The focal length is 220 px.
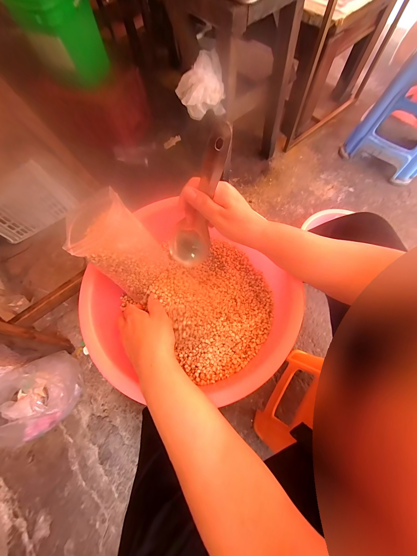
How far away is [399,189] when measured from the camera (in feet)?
3.287

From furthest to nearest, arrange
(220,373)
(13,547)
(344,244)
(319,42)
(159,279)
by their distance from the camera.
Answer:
(319,42) → (13,547) → (159,279) → (220,373) → (344,244)

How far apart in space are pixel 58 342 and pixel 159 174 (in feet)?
3.153

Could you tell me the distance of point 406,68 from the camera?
76.1 centimetres

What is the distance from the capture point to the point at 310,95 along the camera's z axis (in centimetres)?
107.3

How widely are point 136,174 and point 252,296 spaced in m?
1.128

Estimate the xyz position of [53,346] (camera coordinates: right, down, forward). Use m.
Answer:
(-0.513, 0.226, 0.714)

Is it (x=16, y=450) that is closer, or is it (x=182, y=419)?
(x=182, y=419)

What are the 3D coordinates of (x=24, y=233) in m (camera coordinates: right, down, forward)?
(-0.836, -0.201, 0.976)

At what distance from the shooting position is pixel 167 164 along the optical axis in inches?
46.62

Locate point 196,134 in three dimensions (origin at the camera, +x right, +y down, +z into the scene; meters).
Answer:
(-0.072, -0.891, 1.338)

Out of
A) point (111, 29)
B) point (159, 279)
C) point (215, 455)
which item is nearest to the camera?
point (215, 455)

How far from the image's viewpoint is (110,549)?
0.568m

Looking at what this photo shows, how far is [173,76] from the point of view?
1452 millimetres

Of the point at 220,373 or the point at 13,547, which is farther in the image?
the point at 13,547

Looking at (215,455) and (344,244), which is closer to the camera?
(215,455)

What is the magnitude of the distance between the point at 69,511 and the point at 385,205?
1581 millimetres

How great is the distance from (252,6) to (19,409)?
1.183 meters

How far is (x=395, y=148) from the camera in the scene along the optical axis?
91.6 cm

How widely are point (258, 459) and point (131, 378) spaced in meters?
0.177

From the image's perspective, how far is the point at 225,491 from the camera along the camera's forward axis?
19.2 centimetres

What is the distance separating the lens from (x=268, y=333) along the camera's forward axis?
13.33 inches

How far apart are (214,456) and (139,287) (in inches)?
9.32
